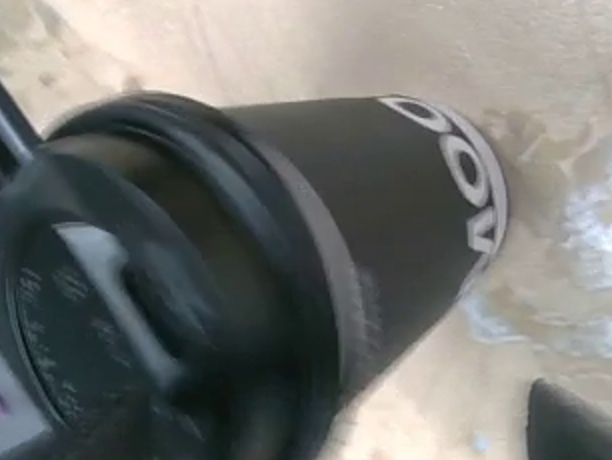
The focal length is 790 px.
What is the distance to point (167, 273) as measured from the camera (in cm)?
13.2

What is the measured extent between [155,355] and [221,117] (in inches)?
1.76

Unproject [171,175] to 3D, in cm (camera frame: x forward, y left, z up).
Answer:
(13.7, 2.3, 0.9)

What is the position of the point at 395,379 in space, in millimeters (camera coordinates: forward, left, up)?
(278, -32, -54)

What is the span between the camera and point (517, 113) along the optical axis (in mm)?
217

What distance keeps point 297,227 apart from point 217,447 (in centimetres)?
4.2

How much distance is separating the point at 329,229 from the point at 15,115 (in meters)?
0.286

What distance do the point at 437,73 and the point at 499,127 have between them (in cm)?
2.4

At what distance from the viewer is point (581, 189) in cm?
21.1

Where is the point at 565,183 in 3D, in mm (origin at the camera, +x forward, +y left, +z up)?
(214, -71, 13)

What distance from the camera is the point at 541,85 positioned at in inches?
8.27

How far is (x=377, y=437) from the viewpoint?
0.964 ft

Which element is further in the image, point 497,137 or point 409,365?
point 409,365

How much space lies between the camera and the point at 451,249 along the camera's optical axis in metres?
0.180

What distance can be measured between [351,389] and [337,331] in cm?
1.5

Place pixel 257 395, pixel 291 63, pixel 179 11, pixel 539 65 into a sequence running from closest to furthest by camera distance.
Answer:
pixel 257 395 → pixel 539 65 → pixel 291 63 → pixel 179 11

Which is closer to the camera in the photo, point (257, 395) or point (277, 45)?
point (257, 395)

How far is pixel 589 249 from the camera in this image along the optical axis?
0.215 m

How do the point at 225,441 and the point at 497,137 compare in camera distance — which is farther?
the point at 497,137

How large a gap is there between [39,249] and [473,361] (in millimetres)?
152

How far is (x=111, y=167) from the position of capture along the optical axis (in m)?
0.136

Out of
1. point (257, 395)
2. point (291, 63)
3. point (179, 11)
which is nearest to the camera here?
point (257, 395)

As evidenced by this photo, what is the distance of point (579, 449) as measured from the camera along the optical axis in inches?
4.42
